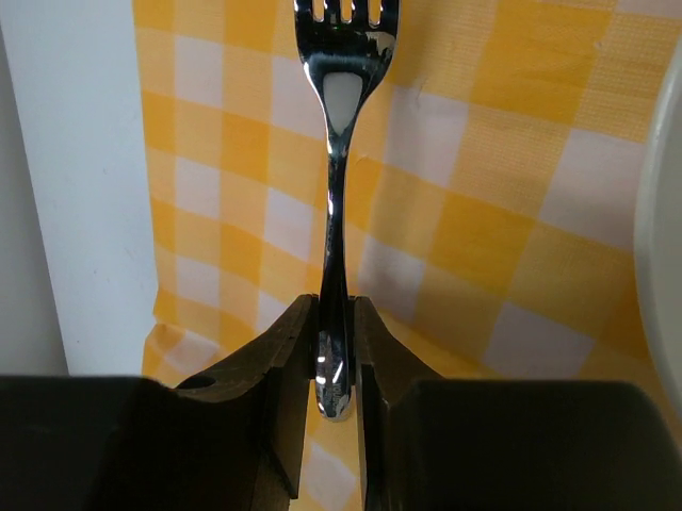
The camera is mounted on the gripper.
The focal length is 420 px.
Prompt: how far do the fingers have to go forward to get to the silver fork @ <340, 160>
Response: Close to 0.019 meters.

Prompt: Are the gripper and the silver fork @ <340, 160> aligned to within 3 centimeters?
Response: Nope

